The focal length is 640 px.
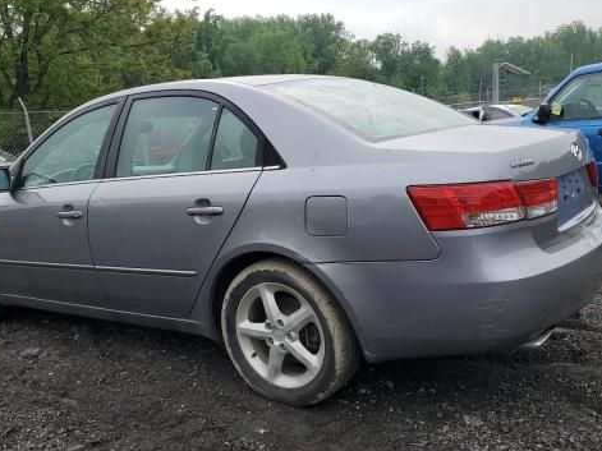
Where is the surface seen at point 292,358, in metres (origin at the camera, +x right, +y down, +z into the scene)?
(-0.04, 0.64, 3.05)

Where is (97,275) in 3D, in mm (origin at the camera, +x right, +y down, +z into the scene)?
(-1149, 282, 3571)

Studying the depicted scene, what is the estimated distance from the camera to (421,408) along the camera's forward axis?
2.91 meters

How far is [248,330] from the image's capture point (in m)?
3.02

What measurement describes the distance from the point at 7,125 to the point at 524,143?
13922mm

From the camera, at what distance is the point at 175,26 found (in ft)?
87.0

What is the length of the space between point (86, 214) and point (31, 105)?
25.4 m

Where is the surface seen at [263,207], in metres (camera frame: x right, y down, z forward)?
(-0.17, -0.08, 2.86)

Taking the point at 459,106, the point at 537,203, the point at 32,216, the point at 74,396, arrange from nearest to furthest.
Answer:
the point at 537,203
the point at 74,396
the point at 32,216
the point at 459,106

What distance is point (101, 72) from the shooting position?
2707 cm

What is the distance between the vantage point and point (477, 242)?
8.12 feet

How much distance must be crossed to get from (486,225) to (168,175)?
5.38 ft

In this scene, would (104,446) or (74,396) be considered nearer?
(104,446)

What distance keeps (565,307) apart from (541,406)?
506 millimetres

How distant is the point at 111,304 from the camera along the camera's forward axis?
11.8ft

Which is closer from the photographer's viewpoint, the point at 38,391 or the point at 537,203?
the point at 537,203

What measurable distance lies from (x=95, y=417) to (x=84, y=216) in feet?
3.74

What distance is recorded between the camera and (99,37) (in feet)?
84.4

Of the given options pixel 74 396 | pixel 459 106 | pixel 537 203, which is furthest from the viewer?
pixel 459 106

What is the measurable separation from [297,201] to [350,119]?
520mm

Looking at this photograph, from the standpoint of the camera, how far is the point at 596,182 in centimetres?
344

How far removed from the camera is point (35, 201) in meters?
3.90
